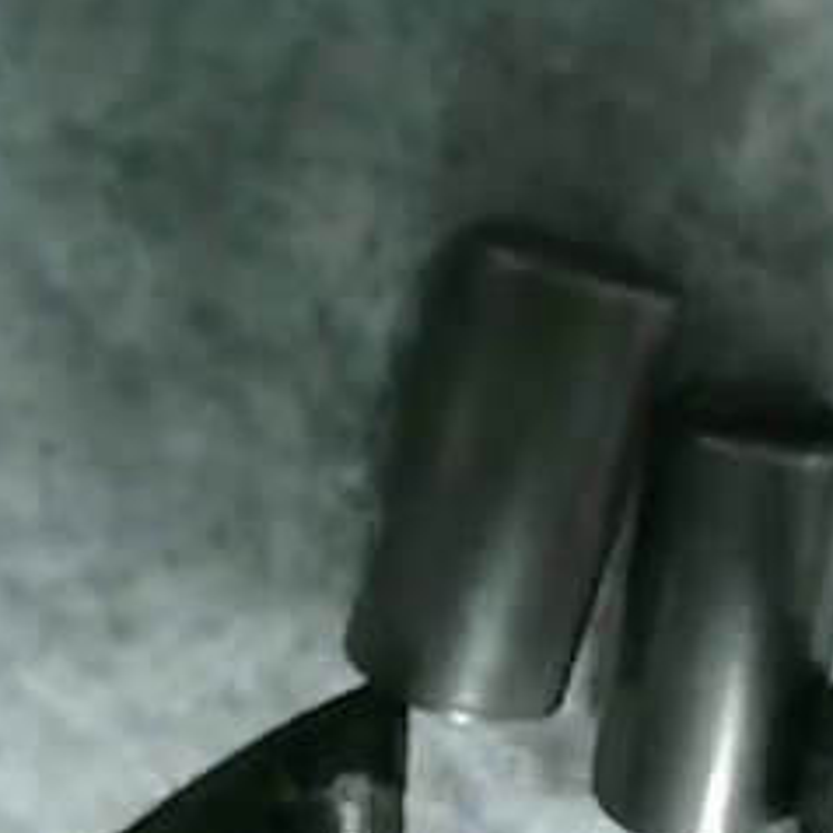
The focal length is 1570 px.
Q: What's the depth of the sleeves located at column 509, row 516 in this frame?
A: 0.109 m.
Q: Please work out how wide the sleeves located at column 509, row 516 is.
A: 0.018 m.
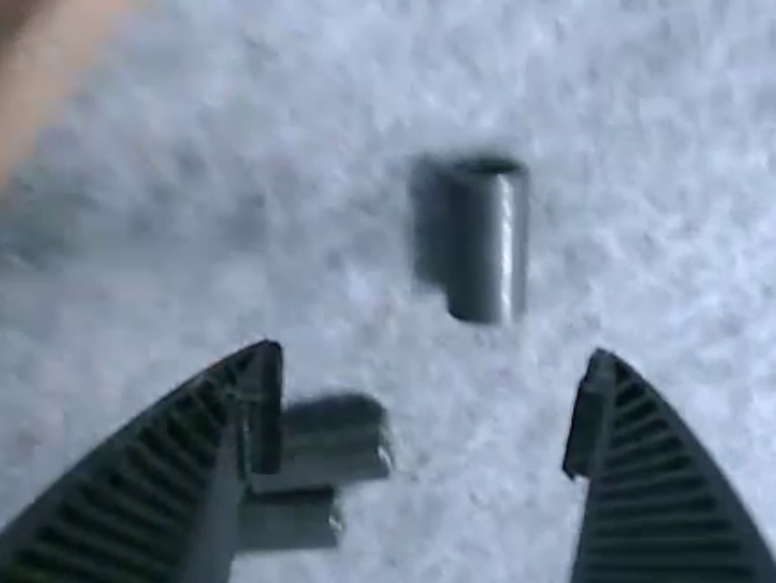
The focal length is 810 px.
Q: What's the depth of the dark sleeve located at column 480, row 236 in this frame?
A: 0.173 m.
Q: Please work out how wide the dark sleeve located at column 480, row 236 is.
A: 0.018 m.
